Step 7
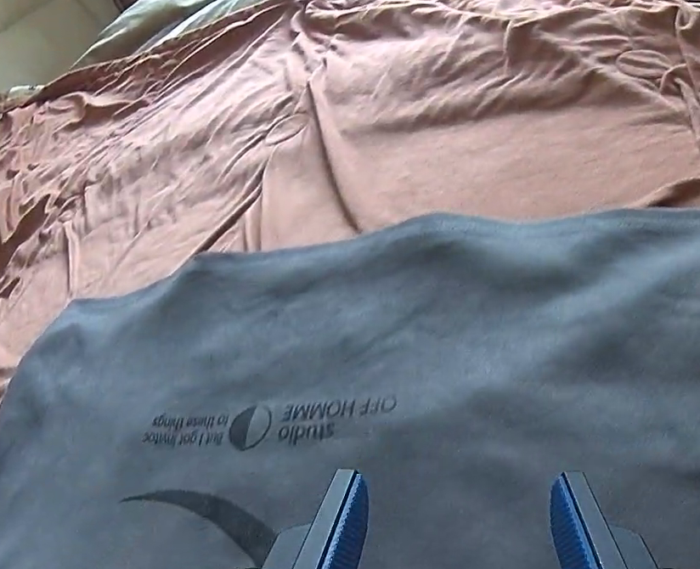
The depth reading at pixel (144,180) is 69cm.
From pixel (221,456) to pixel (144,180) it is 52cm.
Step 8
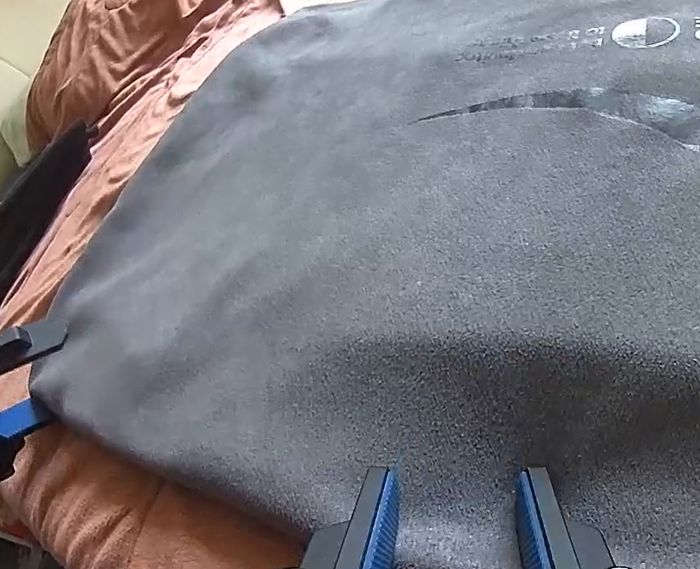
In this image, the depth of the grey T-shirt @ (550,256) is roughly 14cm.
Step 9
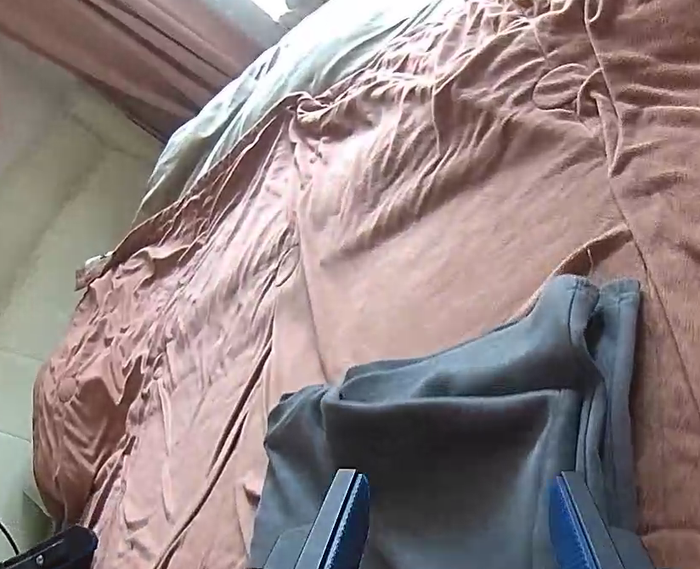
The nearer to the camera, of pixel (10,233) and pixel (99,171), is pixel (10,233).
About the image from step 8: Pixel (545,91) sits 19cm from the camera.
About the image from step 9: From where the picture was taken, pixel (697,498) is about 17cm away.
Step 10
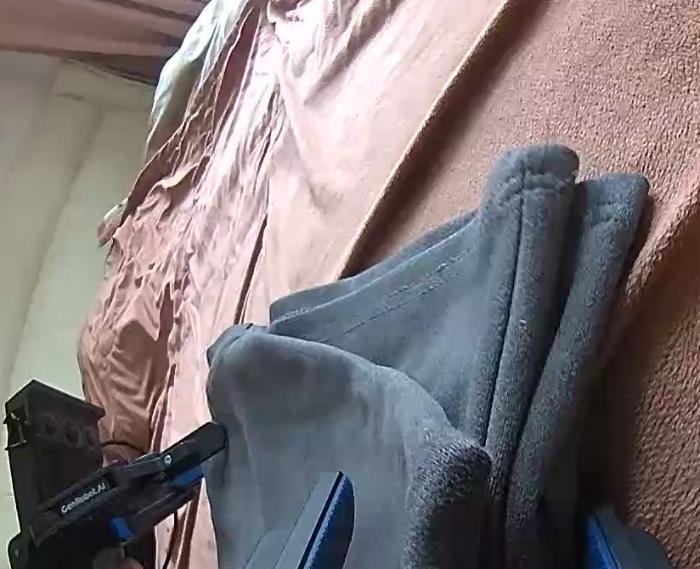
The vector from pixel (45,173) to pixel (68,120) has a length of 26cm.
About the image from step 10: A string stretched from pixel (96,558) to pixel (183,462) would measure 10cm.
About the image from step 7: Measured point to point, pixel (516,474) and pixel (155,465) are 21cm apart.
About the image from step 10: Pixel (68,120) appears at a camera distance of 180cm.
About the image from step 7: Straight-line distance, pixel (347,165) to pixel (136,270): 24cm.
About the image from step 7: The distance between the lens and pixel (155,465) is 30cm.
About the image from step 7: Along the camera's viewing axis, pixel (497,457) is 21cm out.
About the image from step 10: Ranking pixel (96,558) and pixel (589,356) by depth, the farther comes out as pixel (96,558).
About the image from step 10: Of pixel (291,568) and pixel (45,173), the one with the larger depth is pixel (45,173).
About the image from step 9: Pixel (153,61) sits 166cm from the camera.
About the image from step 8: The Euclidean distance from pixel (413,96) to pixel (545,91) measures 7cm.
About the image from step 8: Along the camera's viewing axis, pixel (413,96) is 23cm out.
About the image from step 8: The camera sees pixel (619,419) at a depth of 11cm.
